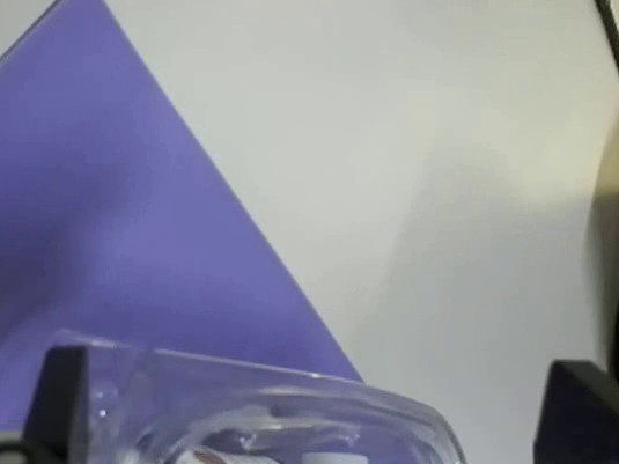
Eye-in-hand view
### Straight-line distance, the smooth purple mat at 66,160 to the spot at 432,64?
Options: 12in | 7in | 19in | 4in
12in

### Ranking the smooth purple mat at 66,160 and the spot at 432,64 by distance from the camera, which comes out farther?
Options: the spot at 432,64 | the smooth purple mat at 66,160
the spot at 432,64

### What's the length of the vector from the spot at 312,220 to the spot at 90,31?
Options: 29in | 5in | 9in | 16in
5in

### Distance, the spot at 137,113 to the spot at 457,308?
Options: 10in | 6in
10in

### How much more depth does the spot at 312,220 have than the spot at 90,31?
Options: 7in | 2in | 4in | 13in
4in

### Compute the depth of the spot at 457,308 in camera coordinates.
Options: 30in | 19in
19in

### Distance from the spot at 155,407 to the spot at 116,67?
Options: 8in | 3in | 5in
5in

